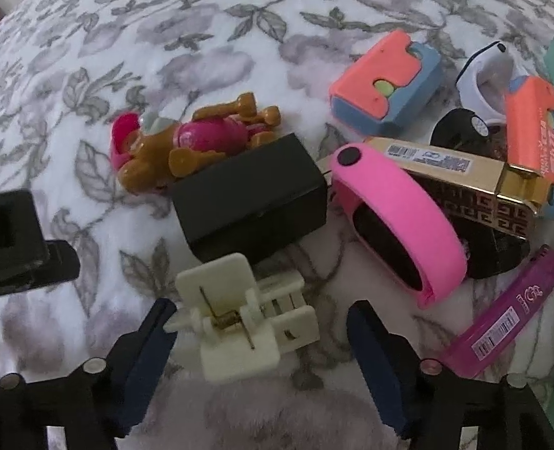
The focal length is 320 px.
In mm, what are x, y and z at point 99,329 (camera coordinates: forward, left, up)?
(133, 88, -53)

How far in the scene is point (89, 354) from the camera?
0.129 m

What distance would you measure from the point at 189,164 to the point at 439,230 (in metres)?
0.088

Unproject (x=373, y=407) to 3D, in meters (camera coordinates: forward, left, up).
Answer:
(0.110, -0.041, -0.075)

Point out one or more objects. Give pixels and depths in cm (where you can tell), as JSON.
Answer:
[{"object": "purple tube", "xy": [508, 315], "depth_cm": 10.4}, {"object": "gold box", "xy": [456, 177], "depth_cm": 9.6}, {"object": "orange-and-blue case", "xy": [536, 136]}]

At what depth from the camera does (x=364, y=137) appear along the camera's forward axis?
0.491 ft

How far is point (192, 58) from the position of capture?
0.613 feet

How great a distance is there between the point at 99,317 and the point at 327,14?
23.9cm

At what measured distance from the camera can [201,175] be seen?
107 mm

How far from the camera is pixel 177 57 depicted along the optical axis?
0.624 ft

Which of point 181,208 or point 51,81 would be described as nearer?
point 181,208

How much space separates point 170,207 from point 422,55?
0.160m

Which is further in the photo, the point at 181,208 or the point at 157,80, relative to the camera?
the point at 157,80

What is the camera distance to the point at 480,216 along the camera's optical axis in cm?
9.7

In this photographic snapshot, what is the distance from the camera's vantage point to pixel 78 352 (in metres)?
0.130

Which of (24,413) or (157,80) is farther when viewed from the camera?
(157,80)

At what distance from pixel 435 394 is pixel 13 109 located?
0.363m

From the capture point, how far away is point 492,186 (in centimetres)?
8.6
